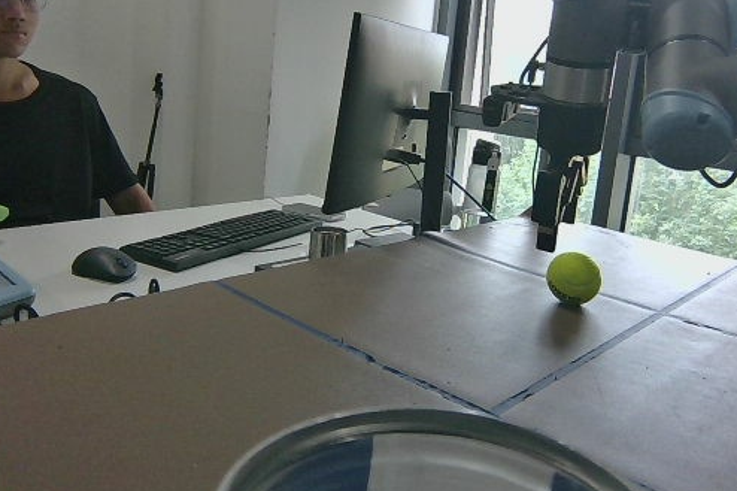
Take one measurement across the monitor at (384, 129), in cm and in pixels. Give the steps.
Physical size ≈ 31.4 cm
Edges: (373, 200), (401, 23)
Size in the image = sqrt((401 - 373)^2 + (200 - 23)^2) = 179 px
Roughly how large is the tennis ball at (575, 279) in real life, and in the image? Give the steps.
Physical size ≈ 6.5 cm
Edges: (546, 279), (600, 279)
Size in the image = 600 - 546 = 54 px
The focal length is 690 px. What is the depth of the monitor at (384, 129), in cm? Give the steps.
Depth = focal length * physical size / size in the image = 690 * 31.4 / 179 = 121.0 cm
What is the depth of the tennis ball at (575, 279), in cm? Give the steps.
Depth = focal length * physical size / size in the image = 690 * 6.5 / 54 = 83.1 cm
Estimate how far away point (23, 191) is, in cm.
143.8
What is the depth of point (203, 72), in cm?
263.5
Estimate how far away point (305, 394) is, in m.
0.58
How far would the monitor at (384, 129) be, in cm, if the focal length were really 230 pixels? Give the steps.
Depth = focal length * physical size / size in the image = 230 * 31.4 / 179 = 40.3 cm
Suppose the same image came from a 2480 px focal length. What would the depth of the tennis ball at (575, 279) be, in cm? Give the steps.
Depth = focal length * physical size / size in the image = 2480 * 6.5 / 54 = 298.5 cm
